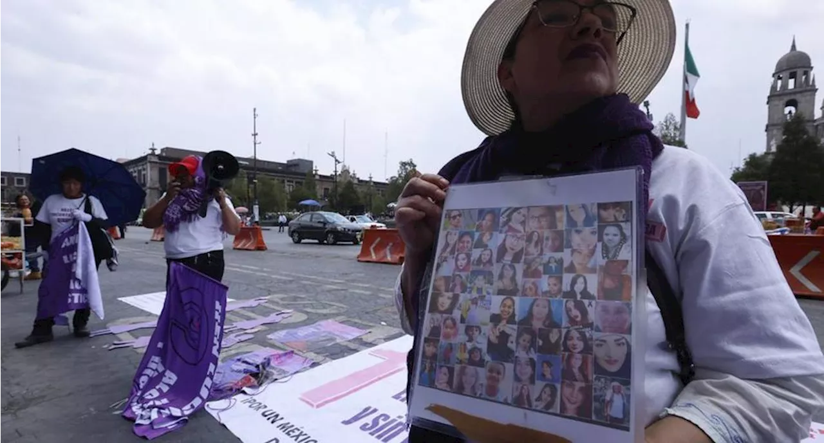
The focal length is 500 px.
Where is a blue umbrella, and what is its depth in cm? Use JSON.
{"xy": [96, 182], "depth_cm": 426.0}
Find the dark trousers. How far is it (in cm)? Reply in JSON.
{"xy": [75, 320], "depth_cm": 425.7}
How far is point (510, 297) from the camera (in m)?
1.298
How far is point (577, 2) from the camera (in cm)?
147.9
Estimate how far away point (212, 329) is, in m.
3.047
